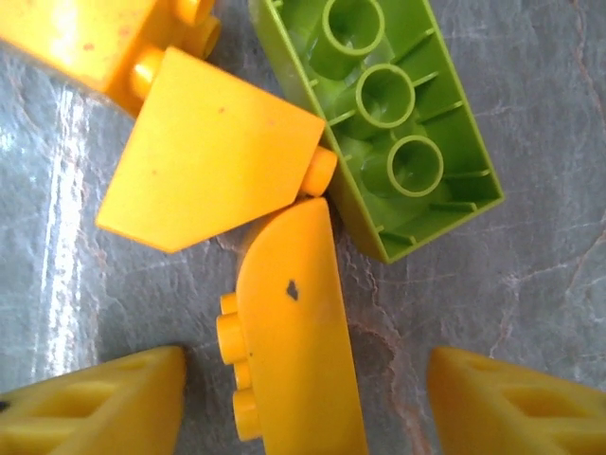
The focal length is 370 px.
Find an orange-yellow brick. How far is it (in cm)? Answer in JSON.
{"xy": [294, 332], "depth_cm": 6.7}
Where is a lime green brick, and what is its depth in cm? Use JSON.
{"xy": [388, 114], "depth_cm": 8.5}
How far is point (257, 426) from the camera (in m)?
0.070
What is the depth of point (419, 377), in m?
0.107
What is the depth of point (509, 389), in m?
0.070
